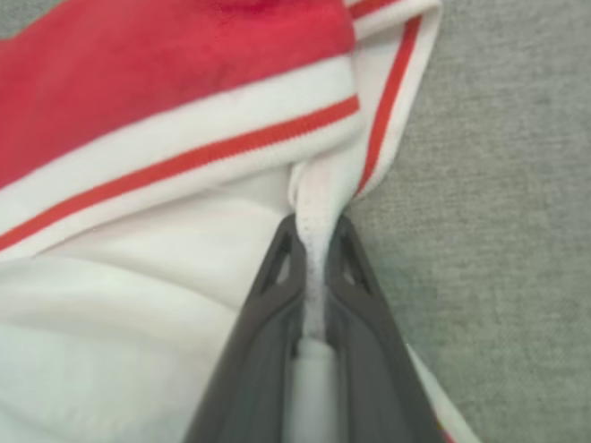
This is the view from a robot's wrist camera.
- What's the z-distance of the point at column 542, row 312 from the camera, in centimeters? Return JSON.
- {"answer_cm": 8.9}
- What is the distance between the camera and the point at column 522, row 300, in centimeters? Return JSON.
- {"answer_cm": 9.0}
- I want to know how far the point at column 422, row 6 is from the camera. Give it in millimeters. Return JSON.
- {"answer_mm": 93}
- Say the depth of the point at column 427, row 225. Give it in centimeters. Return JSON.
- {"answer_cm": 9.6}
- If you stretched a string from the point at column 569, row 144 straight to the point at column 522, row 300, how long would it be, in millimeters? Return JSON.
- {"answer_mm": 36}
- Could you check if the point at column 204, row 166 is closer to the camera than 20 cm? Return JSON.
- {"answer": true}
